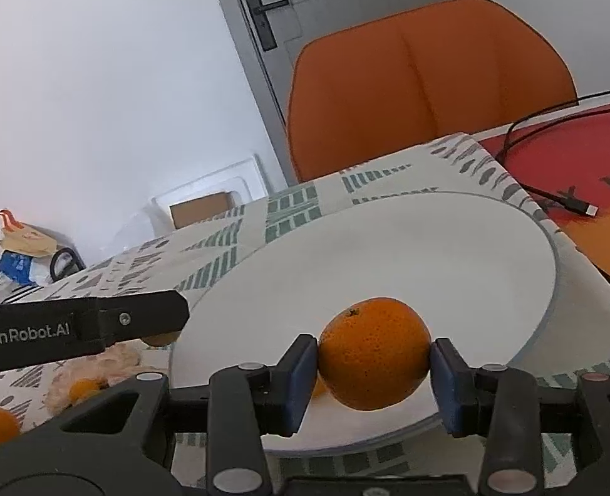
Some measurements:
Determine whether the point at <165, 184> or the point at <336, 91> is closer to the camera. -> The point at <336, 91>
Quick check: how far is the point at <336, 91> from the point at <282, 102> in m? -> 0.98 m
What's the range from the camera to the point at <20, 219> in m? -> 1.85 m
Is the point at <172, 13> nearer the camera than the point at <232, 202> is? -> Yes
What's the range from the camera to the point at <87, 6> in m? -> 1.49 m
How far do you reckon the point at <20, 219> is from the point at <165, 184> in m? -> 0.76 m
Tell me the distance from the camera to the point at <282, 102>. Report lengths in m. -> 1.65 m
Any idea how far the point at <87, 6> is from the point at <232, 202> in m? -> 0.99 m
